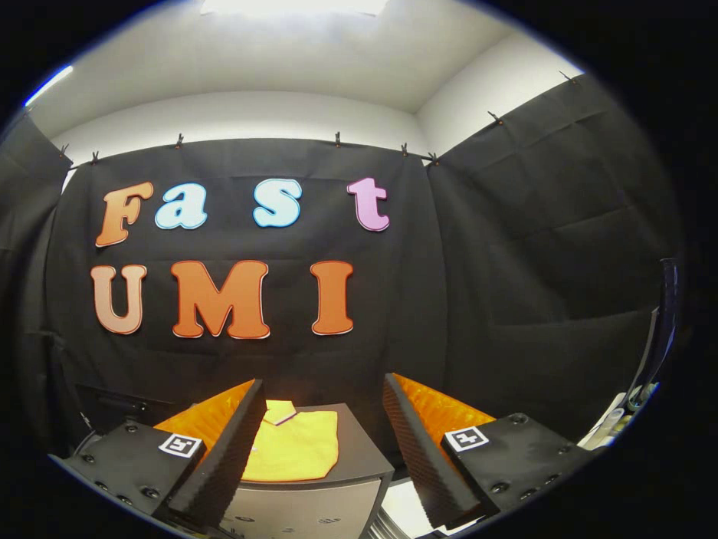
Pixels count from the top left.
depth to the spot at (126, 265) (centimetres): 63.3
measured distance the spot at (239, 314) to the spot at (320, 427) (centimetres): 53.8
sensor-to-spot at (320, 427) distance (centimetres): 41.0
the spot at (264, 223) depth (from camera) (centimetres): 88.5
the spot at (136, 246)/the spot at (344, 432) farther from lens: spot at (136, 246)
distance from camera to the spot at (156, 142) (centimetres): 86.7
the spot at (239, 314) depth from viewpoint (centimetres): 77.3
